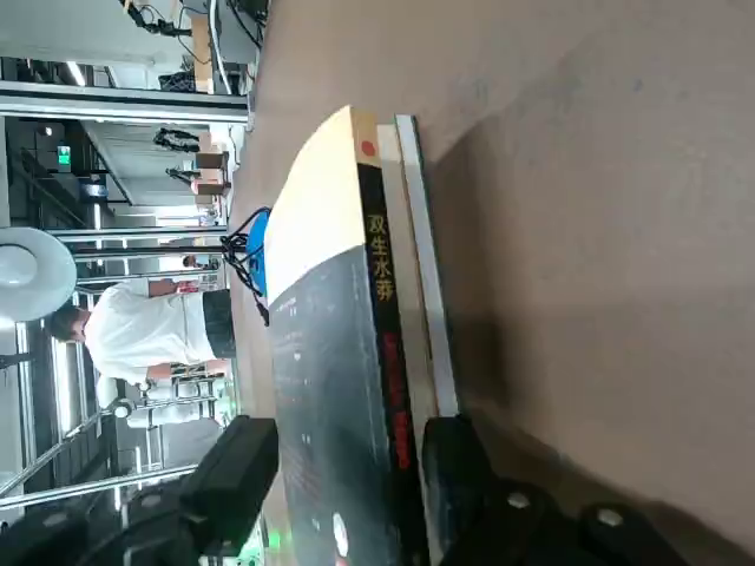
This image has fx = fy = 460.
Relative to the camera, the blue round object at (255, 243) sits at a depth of 67.7 cm.
